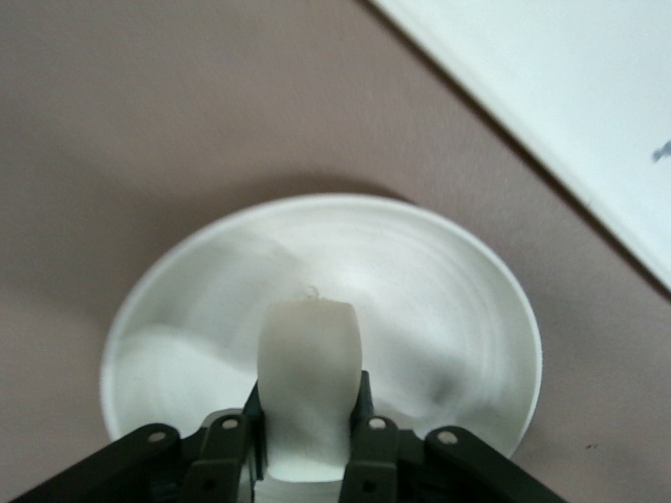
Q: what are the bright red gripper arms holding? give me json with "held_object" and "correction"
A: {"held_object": "a pale, whitish block-like thing with rounded edges", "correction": "the gripper arms are black, not bright red"}
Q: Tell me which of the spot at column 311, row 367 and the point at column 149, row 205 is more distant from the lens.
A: the point at column 149, row 205
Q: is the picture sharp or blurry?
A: a bit blurry and soft
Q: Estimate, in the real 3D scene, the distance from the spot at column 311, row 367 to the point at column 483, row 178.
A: 11 centimeters
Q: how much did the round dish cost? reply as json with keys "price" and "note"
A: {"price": null, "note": "can't tell the price from a photo"}
